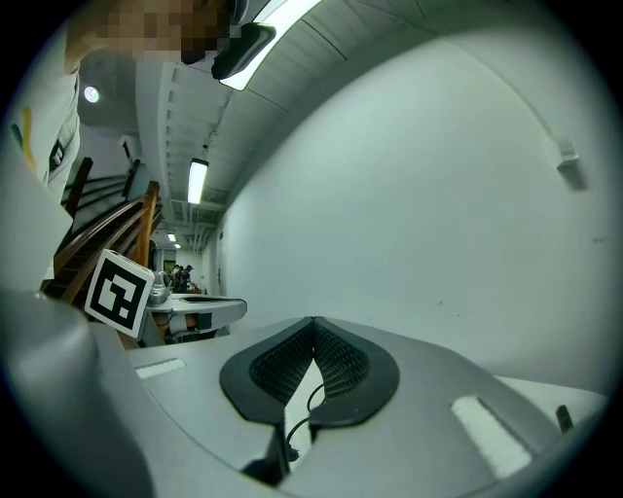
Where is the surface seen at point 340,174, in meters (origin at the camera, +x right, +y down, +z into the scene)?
(0.114, -0.334, 0.620)

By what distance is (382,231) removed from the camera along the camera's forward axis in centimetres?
48.3

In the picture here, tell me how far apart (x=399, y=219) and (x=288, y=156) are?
902 millimetres

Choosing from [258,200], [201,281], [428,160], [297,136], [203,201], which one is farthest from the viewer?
[201,281]

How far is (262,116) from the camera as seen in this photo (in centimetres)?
110.4

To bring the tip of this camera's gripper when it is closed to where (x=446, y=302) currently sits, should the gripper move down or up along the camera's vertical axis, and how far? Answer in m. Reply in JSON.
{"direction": "down", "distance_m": 0.104}

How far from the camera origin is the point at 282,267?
0.918 m

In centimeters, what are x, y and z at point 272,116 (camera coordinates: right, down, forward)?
(-41.8, -129.1, 112.0)

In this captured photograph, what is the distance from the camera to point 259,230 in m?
1.218

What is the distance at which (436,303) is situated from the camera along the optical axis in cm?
34.5

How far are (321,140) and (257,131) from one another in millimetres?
1094

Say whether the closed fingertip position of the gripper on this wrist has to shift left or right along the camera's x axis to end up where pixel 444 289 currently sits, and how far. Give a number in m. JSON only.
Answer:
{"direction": "right", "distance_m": 0.378}

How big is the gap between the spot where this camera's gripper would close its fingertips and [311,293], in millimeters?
632

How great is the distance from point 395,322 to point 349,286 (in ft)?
0.702

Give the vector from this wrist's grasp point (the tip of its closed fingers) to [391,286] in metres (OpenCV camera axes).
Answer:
(0.262, 0.074, 0.343)

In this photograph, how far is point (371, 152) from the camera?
1.666ft

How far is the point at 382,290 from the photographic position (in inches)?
18.58

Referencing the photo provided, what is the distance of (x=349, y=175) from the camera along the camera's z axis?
0.582 m

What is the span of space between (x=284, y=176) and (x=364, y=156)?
62.0cm

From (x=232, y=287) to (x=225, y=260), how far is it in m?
0.607

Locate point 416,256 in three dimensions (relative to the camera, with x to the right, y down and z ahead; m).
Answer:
(0.310, 0.024, 0.400)

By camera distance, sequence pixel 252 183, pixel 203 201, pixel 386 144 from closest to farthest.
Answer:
pixel 386 144
pixel 252 183
pixel 203 201

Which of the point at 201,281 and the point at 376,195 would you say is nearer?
the point at 376,195

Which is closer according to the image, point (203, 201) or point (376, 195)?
point (376, 195)

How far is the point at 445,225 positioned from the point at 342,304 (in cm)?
46.9

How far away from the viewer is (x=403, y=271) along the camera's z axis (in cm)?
42.6
